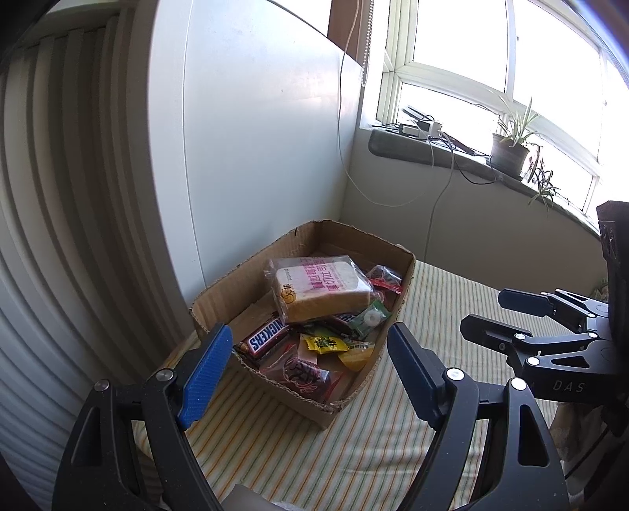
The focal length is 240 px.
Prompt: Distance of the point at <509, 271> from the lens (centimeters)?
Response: 61.8 centimeters or so.

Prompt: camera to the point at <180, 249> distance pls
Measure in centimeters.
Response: 20.4 centimeters, roughly.

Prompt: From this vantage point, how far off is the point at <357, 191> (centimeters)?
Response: That's 74.6 centimeters.

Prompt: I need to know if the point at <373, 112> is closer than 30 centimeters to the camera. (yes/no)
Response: no

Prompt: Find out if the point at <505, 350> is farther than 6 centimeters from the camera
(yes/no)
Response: yes

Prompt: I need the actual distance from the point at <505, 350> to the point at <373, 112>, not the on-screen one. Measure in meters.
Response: I get 0.908 meters.

